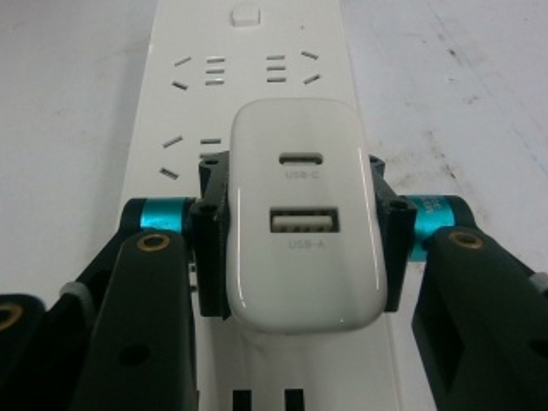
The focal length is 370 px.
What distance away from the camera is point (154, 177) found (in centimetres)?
13.2

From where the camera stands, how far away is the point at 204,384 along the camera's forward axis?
0.10 m

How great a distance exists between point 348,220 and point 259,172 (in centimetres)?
2.5

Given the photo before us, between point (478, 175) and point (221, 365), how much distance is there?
133 millimetres

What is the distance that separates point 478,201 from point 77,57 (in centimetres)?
21.6

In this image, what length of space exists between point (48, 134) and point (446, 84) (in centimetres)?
19.9

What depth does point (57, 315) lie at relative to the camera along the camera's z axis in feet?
0.20

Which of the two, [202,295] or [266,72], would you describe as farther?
[266,72]

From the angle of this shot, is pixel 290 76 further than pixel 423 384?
Yes

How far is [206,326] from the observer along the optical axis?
10.5 centimetres

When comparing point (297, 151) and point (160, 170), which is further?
point (160, 170)

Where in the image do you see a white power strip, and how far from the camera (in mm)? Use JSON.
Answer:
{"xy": [238, 77], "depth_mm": 153}

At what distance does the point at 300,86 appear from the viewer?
5.88 inches

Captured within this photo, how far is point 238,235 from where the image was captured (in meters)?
0.09

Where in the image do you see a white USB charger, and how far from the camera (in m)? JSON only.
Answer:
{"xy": [303, 213], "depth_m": 0.091}

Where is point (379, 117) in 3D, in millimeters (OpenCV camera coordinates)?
(50, -42, 179)

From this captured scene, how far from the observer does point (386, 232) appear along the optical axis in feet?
0.28

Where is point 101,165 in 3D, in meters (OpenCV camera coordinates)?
(-0.080, -0.019, 0.170)

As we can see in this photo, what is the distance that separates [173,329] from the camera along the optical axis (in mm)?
54
